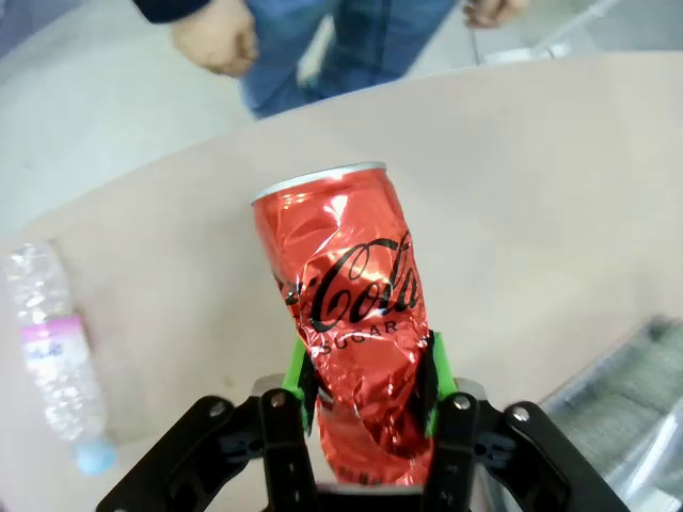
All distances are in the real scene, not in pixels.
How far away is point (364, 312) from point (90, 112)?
1.368 meters

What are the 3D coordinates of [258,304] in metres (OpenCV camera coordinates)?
(-0.059, 0.031, 0.272)

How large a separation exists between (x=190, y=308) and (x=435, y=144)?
0.224m

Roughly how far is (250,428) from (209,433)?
0.012m

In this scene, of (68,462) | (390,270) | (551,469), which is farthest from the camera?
(68,462)

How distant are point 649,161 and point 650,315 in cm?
17.4

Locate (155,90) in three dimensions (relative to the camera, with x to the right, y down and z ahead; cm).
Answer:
(-61.3, -56.3, 108.4)

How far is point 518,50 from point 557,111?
4.571 ft

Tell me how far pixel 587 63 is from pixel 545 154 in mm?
139

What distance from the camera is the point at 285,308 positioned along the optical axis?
0.275 meters

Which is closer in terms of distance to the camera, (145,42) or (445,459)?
(445,459)

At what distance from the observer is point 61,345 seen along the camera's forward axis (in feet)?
0.677

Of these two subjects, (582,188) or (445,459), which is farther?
(582,188)

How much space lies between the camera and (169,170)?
260mm

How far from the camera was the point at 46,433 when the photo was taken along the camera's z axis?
0.243m

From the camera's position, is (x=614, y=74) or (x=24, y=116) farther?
(x=24, y=116)

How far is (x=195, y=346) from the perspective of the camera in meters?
0.265

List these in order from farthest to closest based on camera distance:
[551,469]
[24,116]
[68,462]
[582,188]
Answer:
[24,116] > [582,188] > [68,462] > [551,469]

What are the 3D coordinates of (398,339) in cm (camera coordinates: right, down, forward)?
(1.9, 2.6, 12.5)

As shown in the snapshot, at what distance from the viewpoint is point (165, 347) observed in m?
0.262

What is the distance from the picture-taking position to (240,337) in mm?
270

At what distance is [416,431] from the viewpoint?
12.7 centimetres

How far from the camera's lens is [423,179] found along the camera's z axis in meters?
0.288
